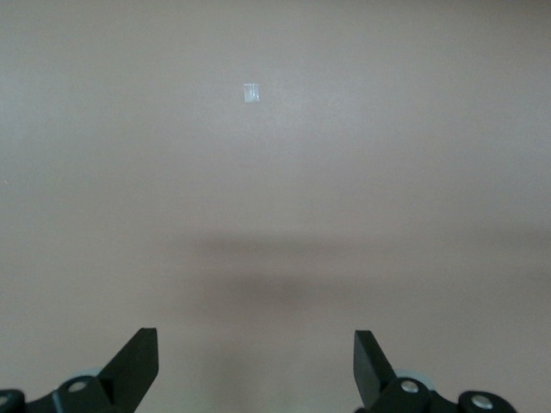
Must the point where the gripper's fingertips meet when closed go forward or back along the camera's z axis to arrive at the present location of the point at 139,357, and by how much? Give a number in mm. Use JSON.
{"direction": "back", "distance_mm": 29}

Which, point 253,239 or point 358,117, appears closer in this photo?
point 358,117

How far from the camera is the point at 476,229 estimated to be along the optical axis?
58.6 cm

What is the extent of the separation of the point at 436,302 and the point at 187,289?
0.464 m

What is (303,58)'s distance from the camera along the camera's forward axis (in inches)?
21.56

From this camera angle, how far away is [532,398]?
0.638 m

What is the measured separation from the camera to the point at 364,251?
601 millimetres

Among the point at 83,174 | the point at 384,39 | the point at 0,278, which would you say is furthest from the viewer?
the point at 0,278

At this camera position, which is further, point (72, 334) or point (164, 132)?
point (72, 334)

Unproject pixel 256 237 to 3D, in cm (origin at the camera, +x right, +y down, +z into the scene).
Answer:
(-4.0, 5.0, 60.6)

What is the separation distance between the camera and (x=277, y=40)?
0.544 metres

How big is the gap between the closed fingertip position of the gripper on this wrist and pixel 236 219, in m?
0.444

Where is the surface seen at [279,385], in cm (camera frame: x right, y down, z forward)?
(0.2, 34.8, 65.7)

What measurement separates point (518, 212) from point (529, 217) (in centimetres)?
2.1

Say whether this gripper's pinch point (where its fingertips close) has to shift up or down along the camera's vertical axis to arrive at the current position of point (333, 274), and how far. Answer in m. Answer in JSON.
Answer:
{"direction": "down", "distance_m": 0.055}

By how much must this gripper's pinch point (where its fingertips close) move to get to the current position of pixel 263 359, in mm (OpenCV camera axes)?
(-18, 228, 484)

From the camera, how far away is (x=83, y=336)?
2.155ft

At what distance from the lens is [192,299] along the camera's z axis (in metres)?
0.633

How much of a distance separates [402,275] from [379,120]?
281mm

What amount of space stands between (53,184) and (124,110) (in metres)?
0.193

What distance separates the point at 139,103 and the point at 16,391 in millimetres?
549

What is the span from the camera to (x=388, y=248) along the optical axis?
59.8cm

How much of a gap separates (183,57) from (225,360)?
562mm

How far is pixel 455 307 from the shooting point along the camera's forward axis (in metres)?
0.612

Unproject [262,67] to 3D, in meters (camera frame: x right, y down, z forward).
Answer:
(-0.027, -0.237, 0.553)

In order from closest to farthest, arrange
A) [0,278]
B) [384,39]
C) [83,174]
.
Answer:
[384,39] → [83,174] → [0,278]

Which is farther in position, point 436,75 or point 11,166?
point 11,166
